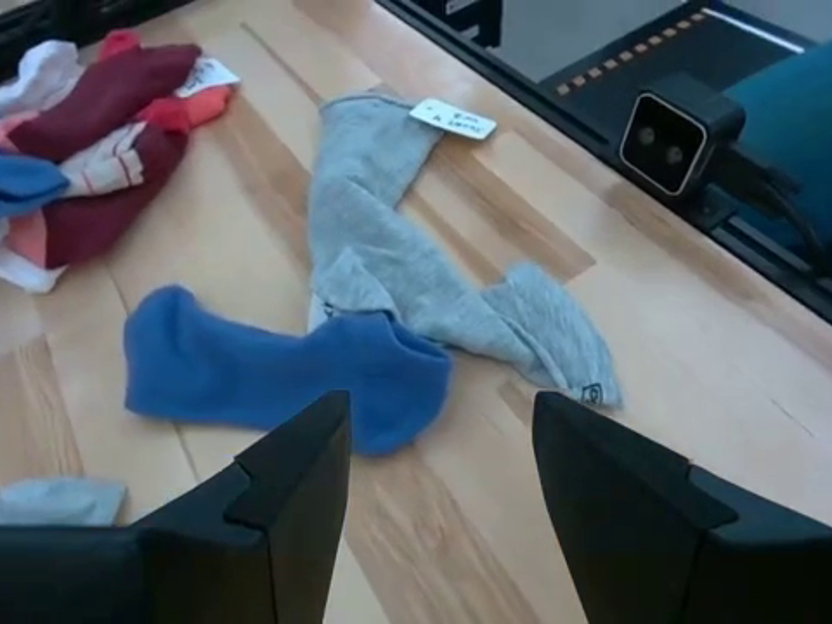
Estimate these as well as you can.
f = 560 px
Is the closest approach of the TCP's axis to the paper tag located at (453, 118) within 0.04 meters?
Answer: No
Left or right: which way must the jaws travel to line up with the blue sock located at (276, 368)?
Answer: left
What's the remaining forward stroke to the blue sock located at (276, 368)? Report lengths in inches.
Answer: 5.2
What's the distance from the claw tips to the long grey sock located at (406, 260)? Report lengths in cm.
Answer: 17.7
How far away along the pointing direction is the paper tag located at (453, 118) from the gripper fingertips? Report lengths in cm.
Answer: 27.7
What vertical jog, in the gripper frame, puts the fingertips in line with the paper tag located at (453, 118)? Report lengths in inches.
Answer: 2.1 up
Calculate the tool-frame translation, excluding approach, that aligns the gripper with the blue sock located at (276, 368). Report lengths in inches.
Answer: 2.5 left; 2.0 down
